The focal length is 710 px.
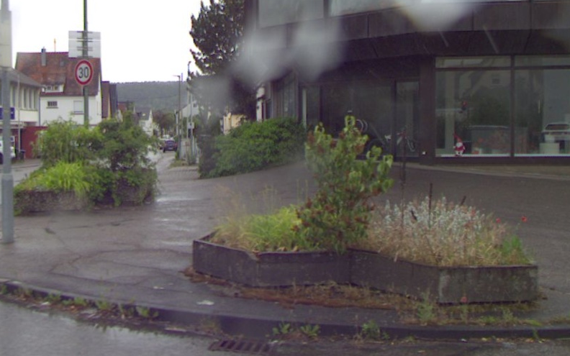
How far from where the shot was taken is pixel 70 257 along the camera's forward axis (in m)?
7.88

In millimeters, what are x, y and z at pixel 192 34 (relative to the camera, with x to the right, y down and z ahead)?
(-4187, -6291, 32182)

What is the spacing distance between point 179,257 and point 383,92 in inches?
1138

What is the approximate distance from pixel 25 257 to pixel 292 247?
3185 millimetres

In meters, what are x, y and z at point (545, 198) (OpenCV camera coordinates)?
(4.69, 0.35, 14.66)

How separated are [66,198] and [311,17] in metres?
11.3

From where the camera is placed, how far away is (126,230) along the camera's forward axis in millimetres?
9863

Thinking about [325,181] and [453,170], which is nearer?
[325,181]

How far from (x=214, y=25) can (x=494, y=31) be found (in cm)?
1594

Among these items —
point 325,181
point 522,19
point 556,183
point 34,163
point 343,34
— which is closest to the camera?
point 325,181

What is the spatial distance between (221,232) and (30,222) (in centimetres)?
459

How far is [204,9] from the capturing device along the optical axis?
109ft

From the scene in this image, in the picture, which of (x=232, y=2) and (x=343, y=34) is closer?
(x=343, y=34)

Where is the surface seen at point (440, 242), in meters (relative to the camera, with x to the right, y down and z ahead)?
(1.31, 0.53, 6.73)

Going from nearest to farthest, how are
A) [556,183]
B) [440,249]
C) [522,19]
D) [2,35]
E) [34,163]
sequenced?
[440,249], [2,35], [34,163], [556,183], [522,19]

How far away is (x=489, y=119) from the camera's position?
36497mm

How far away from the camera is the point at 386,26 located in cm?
1966

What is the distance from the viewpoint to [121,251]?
8.29 meters

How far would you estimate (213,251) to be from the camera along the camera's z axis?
7.13m

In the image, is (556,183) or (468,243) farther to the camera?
(556,183)

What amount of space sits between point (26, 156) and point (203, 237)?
6467 millimetres

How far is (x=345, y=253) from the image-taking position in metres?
6.98

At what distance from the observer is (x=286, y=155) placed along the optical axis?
22.3m
